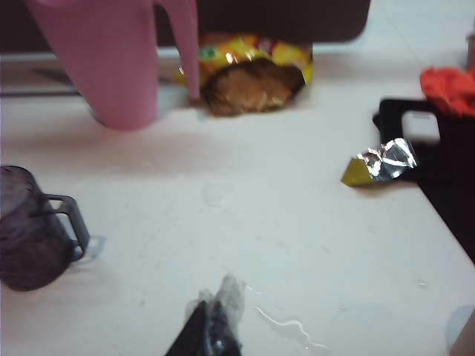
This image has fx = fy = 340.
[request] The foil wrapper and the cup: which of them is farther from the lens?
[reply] The foil wrapper
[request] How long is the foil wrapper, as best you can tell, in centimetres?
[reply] 9.2 centimeters
